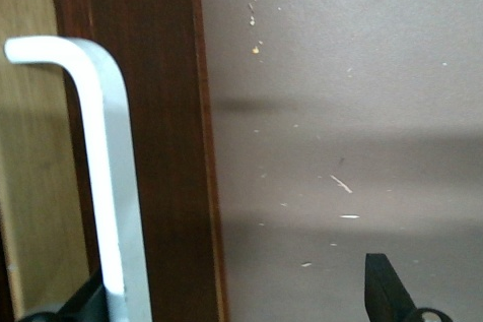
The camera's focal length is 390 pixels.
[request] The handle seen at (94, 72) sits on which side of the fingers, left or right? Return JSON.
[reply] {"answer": "left"}
